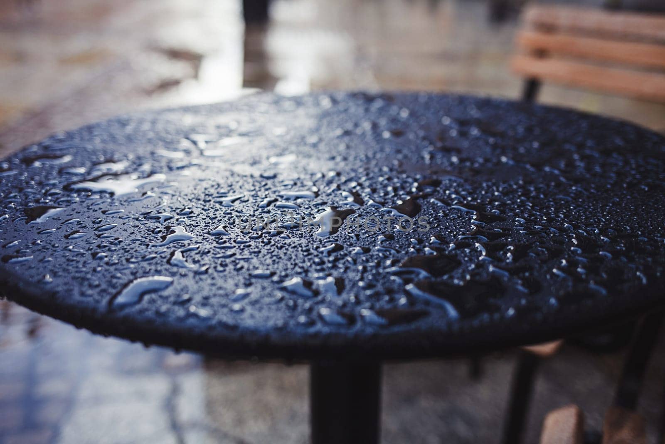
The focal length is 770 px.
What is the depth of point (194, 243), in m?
0.669
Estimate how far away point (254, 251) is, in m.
0.659
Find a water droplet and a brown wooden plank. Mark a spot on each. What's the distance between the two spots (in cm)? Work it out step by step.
Water droplet: at (139, 290), depth ≈ 61.2 cm
Brown wooden plank: at (544, 348), depth ≈ 102.2 cm
Difference in the image plane ≈ 45.0 cm
Depth difference = 102.2 − 61.2 = 41.0 cm
Straight-line distance = √(difference in the image plane² + depth difference²) = √(45.0² + 41.0²) = 60.9 cm
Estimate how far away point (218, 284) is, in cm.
62.0
